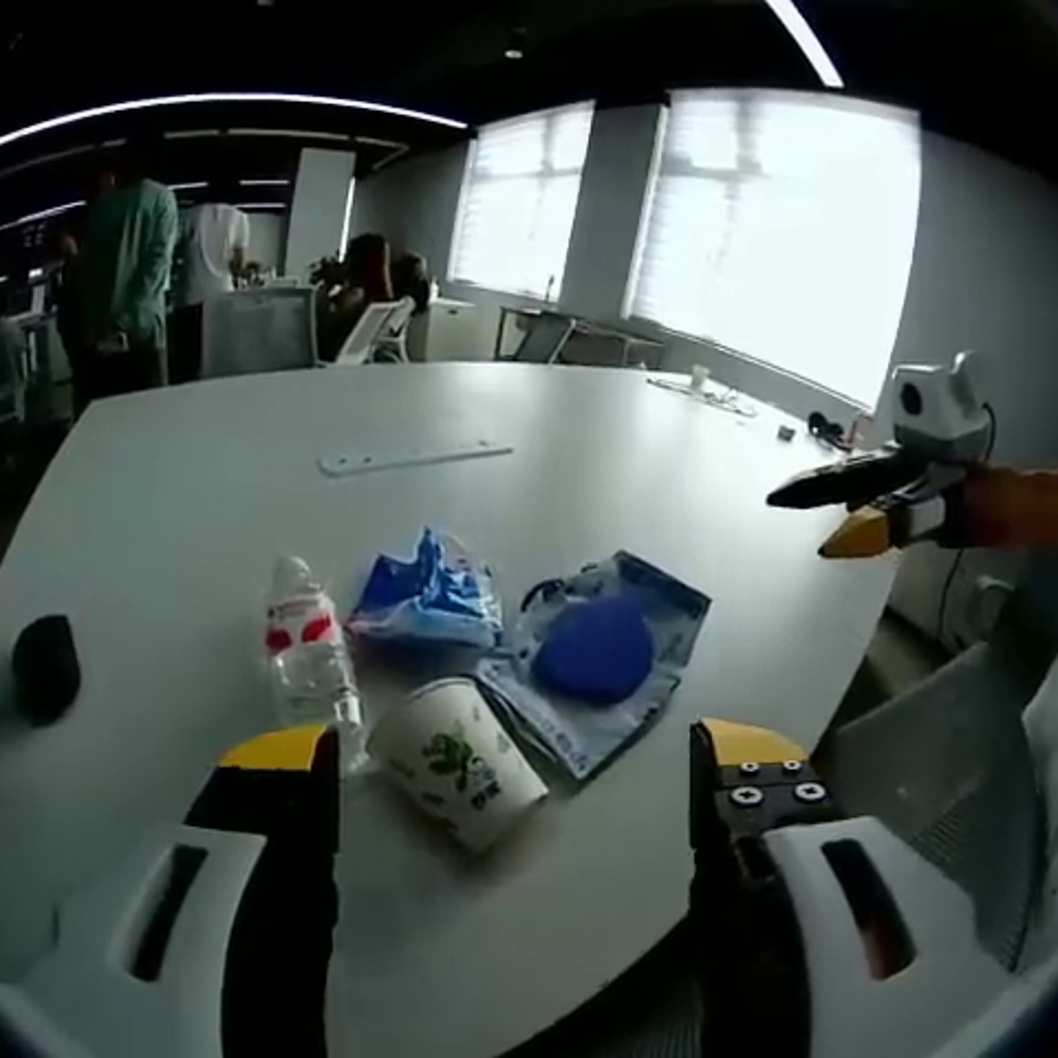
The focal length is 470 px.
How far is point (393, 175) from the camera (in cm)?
456.6
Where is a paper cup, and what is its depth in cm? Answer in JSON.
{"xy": [459, 759], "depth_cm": 20.5}
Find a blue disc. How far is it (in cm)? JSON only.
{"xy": [594, 651], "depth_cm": 33.6}
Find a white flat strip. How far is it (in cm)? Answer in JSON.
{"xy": [415, 457], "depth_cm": 63.9}
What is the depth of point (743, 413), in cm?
147.0
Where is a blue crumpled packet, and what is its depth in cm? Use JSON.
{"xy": [428, 594], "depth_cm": 30.8}
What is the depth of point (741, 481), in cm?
80.3
